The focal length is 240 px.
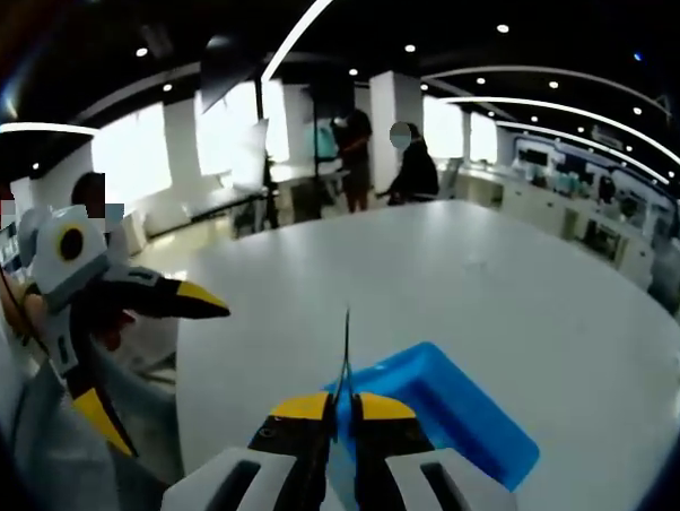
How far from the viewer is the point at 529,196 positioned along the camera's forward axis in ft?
5.91

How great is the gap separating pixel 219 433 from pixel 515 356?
378 millimetres

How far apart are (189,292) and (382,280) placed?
0.34m

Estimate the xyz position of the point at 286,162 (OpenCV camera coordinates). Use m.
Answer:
(-0.890, -1.571, 3.730)

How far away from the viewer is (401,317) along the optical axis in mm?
341

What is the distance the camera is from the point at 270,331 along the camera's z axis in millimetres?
323

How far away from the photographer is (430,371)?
21.7 centimetres

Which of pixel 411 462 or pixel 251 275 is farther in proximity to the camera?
pixel 251 275

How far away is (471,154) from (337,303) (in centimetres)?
561.6

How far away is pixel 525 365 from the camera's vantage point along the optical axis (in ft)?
0.73

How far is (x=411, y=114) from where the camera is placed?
318.7 centimetres

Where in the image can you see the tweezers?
(346,348)

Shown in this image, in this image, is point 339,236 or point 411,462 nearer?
point 411,462

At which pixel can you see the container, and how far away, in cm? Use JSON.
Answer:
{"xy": [462, 421], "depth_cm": 17.0}

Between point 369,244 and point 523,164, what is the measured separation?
16.355 feet

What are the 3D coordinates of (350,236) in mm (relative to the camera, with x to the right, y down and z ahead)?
(29, -50, 637)

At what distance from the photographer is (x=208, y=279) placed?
1.530 ft

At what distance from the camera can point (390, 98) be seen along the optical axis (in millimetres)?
3021

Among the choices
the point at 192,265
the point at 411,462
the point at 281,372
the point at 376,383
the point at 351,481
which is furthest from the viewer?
the point at 192,265
